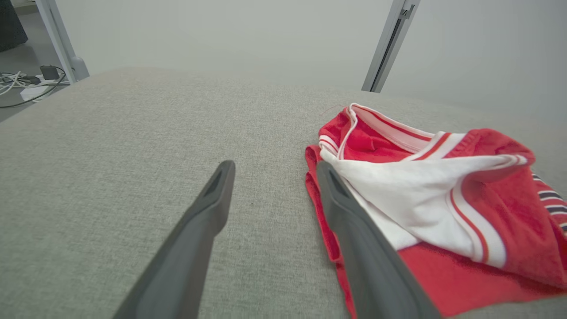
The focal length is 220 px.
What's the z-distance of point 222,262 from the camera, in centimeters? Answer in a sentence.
In this image, the depth of point 222,262 is roughly 14.0 cm.
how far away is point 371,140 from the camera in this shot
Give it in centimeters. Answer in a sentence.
The estimated depth of point 371,140 from the camera is 20.8 cm.
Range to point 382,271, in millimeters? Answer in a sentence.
Measured from the camera, point 382,271 is 57 mm away.
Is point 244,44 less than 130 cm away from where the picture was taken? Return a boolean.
True
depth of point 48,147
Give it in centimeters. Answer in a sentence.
Point 48,147 sits 20.3 cm from the camera.
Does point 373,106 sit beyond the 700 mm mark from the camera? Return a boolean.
False
